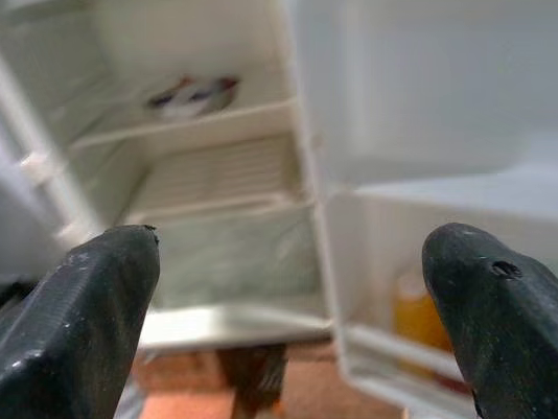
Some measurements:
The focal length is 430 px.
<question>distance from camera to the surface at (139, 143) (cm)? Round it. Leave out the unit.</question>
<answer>90</answer>
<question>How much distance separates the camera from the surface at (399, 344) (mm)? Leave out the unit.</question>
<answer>543</answer>
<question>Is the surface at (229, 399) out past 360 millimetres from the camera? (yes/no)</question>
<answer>Yes.</answer>
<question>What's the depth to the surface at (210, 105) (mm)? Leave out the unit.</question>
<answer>654</answer>
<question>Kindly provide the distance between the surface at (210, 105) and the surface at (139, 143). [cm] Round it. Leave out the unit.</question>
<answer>31</answer>
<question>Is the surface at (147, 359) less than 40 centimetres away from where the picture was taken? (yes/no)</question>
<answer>No.</answer>
